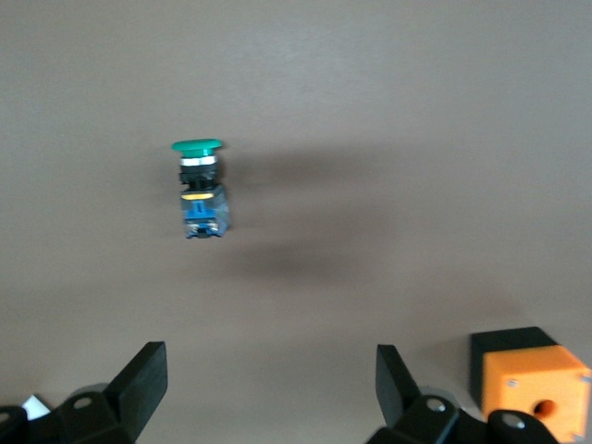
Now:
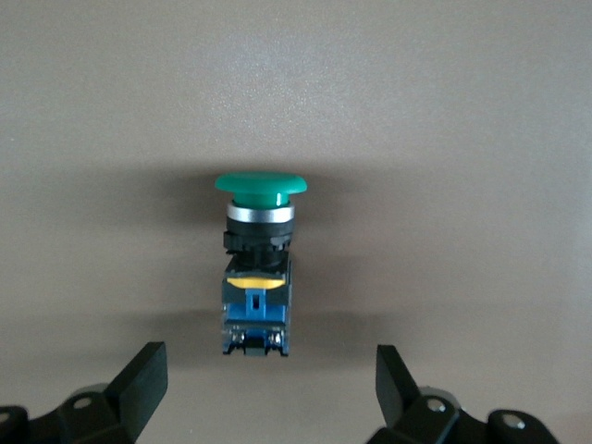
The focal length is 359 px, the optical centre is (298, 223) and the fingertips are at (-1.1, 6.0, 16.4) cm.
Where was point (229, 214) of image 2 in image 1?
[180, 162]
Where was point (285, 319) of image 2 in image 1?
[216, 216]
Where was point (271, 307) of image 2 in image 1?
[207, 210]
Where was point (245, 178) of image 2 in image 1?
[186, 142]
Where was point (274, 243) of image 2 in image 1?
[204, 176]
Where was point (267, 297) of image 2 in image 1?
[205, 204]
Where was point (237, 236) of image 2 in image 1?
[185, 174]
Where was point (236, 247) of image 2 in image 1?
[185, 180]
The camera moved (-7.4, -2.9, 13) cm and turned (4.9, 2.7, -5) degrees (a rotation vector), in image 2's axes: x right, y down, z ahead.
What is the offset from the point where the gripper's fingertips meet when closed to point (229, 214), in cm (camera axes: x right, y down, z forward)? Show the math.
Same point in image 1: (180, 162)
Lens distortion: small
With the camera's turn undone = (180, 162) rotated by (-4.9, -2.7, 5) degrees = (167, 182)
Disparity in x = 167 − 229 = -62 px
Pixels from centre = 167 − 298 = -131 px
Depth = (focal length × move right − pixels from centre × move ahead) ÷ disparity = (359 × (-7.4) − (-131) × 13) ÷ (-62) = (-2656.6 − (-1703)) ÷ (-62) = -953.6 ÷ (-62) = 15.4 cm
Right of the camera = (x − centre x) × depth ÷ focal length = (229 − 298) × 15.4 ÷ 359 = -3.0 cm
Down from the camera = (y − centre y) × depth ÷ focal length = (214 − 223) × 15.4 ÷ 359 = -0.4 cm
From the fingertips = (right, down, depth) − fingertips = (-3.0, -0.4, 15.4) − (-1.1, 6.0, 16.4) = (-1.9, -6.4, -1.0) cm
Between the fingers? no
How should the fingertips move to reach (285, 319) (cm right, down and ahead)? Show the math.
Same point in image 1: (216, 216)
Lens distortion: small
With the camera's turn undone = (216, 216) rotated by (-4.9, -2.7, 5) degrees = (197, 239)
Disparity in x = 197 − 285 = -88 px
Pixels from centre = 197 − 298 = -101 px
Depth = (focal length × move right − pixels from centre × move ahead) ÷ disparity = (359 × (-7.4) − (-101) × 13) ÷ (-88) = (-2656.6 − (-1313)) ÷ (-88) = -1343.6 ÷ (-88) = 15.3 cm
Right of the camera = (x − centre x) × depth ÷ focal length = (285 − 298) × 15.3 ÷ 359 = -0.6 cm
Down from the camera = (y − centre y) × depth ÷ focal length = (319 − 223) × 15.3 ÷ 359 = 4.1 cm
From the fingertips = (right, down, depth) − fingertips = (-0.6, 4.1, 15.3) − (-1.1, 6.0, 16.4) = (0.5, -1.9, -1.1) cm
Between the fingers? no
